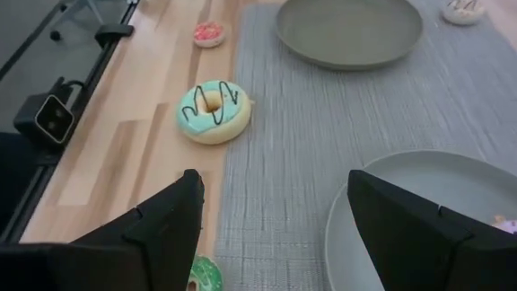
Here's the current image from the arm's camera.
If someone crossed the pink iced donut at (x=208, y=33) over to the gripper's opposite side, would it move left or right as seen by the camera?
Right
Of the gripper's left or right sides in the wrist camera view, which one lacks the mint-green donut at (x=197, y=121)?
Right
